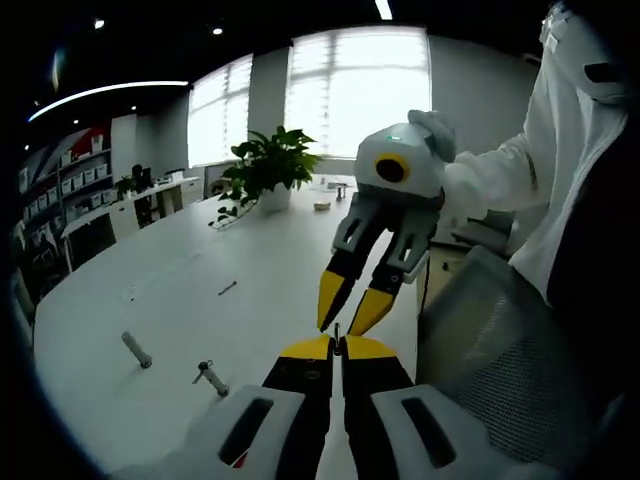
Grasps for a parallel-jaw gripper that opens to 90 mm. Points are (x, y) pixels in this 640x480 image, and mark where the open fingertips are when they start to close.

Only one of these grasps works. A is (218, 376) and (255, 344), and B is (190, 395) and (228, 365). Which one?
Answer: B

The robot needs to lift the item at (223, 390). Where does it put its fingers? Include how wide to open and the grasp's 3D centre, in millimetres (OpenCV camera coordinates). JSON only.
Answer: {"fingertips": [[197, 395], [223, 367]], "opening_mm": 54, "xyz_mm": [-146, 163, 179]}

